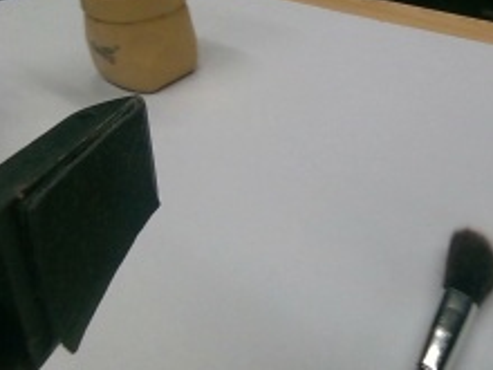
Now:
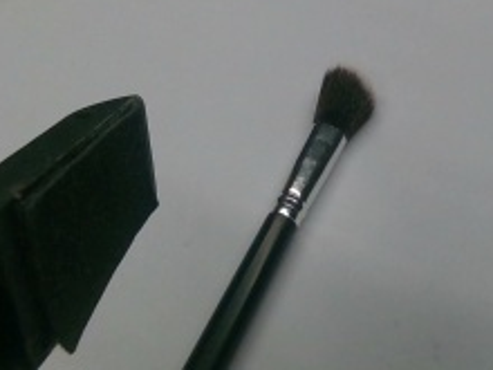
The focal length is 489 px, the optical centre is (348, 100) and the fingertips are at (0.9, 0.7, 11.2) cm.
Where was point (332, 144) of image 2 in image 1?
[464, 312]
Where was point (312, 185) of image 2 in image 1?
[447, 355]
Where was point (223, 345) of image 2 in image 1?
out of view
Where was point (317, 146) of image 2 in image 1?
[449, 315]
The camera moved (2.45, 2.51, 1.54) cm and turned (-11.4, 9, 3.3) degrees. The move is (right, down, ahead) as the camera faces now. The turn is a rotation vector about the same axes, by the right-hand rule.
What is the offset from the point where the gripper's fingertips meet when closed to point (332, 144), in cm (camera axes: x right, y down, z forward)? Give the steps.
Same point in image 1: (464, 312)
Lens distortion: small
With the camera's turn undone = (464, 312) rotated by (11.4, -9, -3.3) degrees = (389, 196)
Disparity in x = 389 - 332 = 57 px
Pixels from centre = 389 - 348 = 41 px
Depth = (focal length × move right - pixels from centre × move ahead) / disparity = (489 × 2.45 - 41 × 1.54) / 57 = (1198.05 - 63.14) / 57 = 1134.91 / 57 = 19.9 cm
Right of the camera = (x - centre x) × depth / focal length = (332 - 348) × 19.9 / 489 = -0.7 cm
Down from the camera = (y - centre y) × depth / focal length = (144 - 100) × 19.9 / 489 = 1.8 cm
Offset = (right, down, depth) - fingertips = (-0.7, 1.8, 19.9) - (0.9, 0.7, 11.2) = (-1.6, 1.1, 8.7) cm
If I closed now, would that point be between the fingertips? no
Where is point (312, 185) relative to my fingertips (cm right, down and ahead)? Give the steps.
Same point in image 1: (447, 355)
Lens distortion: small
With the camera's turn undone = (447, 355) rotated by (11.4, -9, -3.3) degrees = (375, 234)
Disparity in x = 375 - 312 = 63 px
Pixels from centre = 375 - 348 = 27 px
Depth = (focal length × move right - pixels from centre × move ahead) / disparity = (489 × 2.45 - 27 × 1.54) / 63 = (1198.05 - 41.58) / 63 = 1156.47 / 63 = 18.4 cm
Right of the camera = (x - centre x) × depth / focal length = (312 - 348) × 18.4 / 489 = -1.4 cm
Down from the camera = (y - centre y) × depth / focal length = (185 - 100) × 18.4 / 489 = 3.2 cm
Offset = (right, down, depth) - fingertips = (-1.4, 3.2, 18.4) - (0.9, 0.7, 11.2) = (-2.3, 2.5, 7.2) cm
If I closed now, would that point be between the fingertips? no
